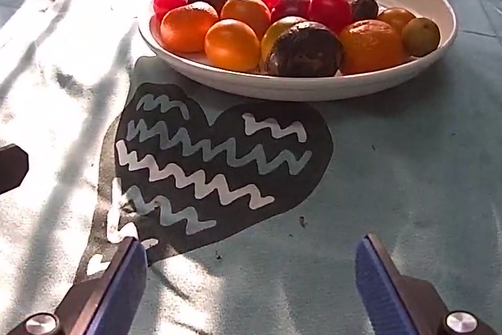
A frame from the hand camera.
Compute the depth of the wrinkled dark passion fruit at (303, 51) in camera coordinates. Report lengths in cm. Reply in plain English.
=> From the viewpoint of this photo, the wrinkled dark passion fruit at (303, 51) is 22.3 cm away.
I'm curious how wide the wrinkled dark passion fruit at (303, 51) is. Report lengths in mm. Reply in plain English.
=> From the image, the width of the wrinkled dark passion fruit at (303, 51) is estimated at 42 mm.
